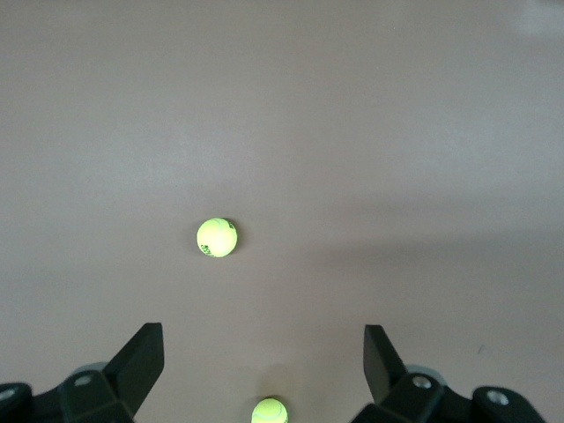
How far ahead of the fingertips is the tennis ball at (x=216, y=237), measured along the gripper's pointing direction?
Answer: About 16.3 inches.
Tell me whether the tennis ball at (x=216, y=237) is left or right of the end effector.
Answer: Left.
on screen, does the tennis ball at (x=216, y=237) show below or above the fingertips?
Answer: Above.
